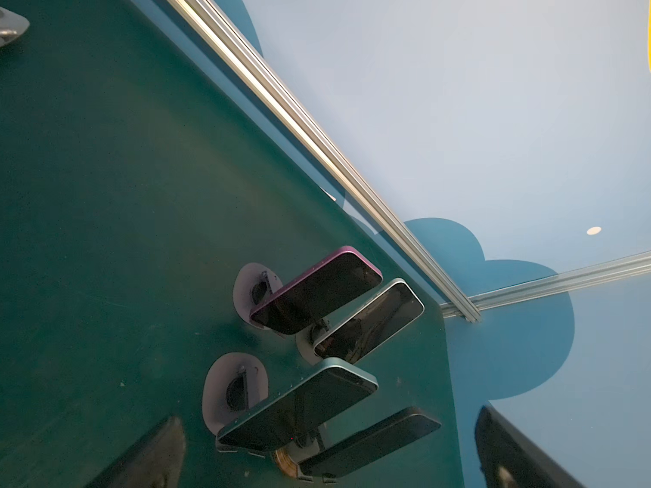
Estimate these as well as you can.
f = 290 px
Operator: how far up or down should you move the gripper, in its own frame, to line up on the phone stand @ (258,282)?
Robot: 11.1 centimeters down
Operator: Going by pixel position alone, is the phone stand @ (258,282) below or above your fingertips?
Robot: above
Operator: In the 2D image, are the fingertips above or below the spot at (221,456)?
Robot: above
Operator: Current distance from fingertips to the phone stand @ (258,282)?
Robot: 30.6 centimeters
